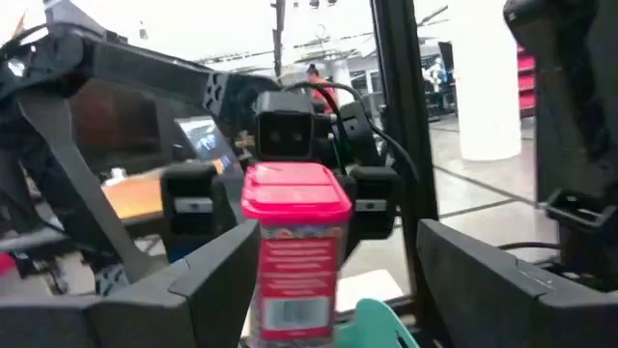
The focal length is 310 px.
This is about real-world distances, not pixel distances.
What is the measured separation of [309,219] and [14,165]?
3.039 ft

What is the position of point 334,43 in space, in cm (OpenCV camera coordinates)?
(28.7, -165.8, 389.8)

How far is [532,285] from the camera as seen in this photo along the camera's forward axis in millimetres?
62

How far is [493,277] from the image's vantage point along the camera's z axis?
0.223ft

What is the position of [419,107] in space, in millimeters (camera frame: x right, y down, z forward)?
(112, -72, 325)

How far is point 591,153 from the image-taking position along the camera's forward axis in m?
0.39

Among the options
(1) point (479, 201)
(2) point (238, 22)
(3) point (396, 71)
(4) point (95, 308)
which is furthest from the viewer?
(2) point (238, 22)

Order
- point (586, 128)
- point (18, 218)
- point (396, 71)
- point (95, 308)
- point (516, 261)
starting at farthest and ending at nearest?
point (18, 218) → point (586, 128) → point (396, 71) → point (516, 261) → point (95, 308)

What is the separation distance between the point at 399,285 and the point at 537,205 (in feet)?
8.21

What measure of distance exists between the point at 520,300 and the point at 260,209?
97 mm

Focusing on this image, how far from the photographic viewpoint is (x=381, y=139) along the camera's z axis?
1.111ft

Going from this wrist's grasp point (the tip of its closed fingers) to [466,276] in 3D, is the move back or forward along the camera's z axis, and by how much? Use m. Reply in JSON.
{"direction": "back", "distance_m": 0.032}

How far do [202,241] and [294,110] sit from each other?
5.01 inches

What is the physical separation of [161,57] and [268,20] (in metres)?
3.69

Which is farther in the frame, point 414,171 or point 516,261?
point 414,171

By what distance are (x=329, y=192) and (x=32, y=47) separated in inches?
12.84

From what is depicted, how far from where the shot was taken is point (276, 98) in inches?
9.63

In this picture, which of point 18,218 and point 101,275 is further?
point 18,218

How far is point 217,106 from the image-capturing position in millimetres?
305

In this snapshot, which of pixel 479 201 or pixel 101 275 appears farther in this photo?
pixel 479 201

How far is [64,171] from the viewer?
1.039ft

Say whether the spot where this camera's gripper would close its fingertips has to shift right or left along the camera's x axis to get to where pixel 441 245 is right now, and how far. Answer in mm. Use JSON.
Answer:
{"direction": "right", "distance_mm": 27}

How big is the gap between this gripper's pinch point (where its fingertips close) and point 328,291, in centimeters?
5.0

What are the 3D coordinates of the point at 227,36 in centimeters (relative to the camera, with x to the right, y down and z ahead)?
(-95.7, -159.5, 353.6)

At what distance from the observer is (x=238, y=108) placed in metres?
0.30

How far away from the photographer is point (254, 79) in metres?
0.30

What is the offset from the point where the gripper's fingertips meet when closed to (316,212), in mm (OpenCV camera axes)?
(-8, -4, 25)
